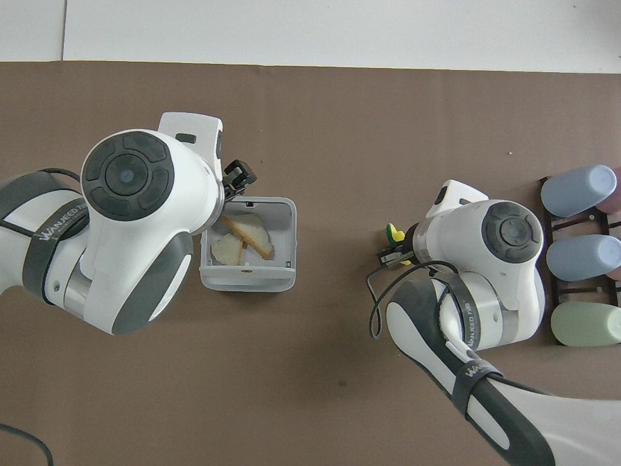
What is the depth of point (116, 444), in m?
0.827
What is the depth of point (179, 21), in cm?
94.2
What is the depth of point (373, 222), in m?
0.888
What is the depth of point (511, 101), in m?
0.927
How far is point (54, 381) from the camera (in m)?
0.838
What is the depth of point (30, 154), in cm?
89.5
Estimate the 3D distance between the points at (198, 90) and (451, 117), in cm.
49.5
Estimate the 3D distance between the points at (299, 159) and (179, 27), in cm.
35.9
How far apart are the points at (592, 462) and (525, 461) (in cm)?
5.3
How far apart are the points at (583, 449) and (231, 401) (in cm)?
55.9
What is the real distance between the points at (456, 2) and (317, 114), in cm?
37.5
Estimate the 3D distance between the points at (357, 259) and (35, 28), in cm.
77.5
